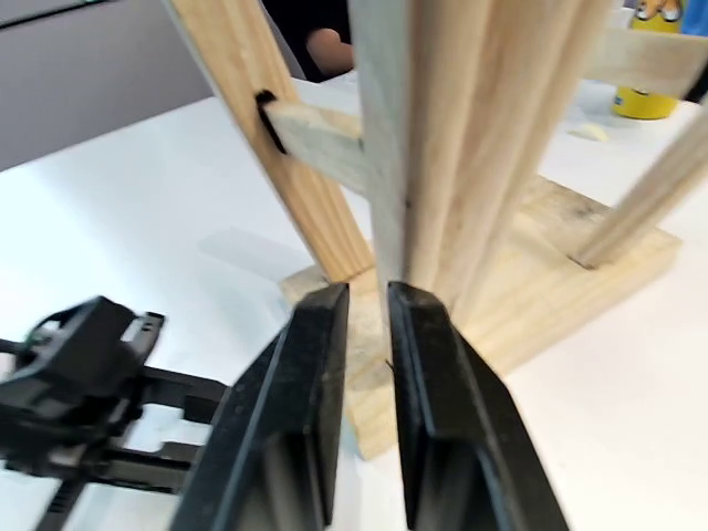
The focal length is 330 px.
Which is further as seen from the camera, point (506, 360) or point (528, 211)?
point (528, 211)

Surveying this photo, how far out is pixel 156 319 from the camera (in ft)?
0.615

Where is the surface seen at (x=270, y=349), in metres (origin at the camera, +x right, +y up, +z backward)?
(-0.018, -0.014, -0.069)

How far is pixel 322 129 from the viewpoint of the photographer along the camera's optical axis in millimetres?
113

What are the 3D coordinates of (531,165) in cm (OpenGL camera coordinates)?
(5.1, 3.5, -9.9)

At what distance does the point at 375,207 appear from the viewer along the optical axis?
0.332ft

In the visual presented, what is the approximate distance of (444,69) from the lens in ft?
0.223

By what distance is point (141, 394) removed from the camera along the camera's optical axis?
16.7cm

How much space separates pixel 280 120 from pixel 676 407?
0.236 m

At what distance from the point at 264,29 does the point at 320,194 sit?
7.6 centimetres

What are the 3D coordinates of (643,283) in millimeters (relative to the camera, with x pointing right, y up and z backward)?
(186, -1, -219)

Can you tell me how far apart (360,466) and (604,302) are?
0.574ft

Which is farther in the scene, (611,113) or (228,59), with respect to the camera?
(611,113)

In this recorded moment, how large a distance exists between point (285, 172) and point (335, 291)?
104 mm

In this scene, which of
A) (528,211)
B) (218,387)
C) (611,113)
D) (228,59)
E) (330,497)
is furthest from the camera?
(611,113)

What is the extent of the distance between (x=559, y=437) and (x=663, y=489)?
0.044 meters

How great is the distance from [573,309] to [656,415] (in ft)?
0.209

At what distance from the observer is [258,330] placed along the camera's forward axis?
0.248m

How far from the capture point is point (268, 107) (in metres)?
0.145

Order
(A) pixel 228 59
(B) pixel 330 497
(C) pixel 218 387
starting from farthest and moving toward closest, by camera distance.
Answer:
(C) pixel 218 387
(A) pixel 228 59
(B) pixel 330 497

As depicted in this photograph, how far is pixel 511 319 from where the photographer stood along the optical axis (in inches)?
7.57

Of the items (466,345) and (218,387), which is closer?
(466,345)

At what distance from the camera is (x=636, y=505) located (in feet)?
0.471
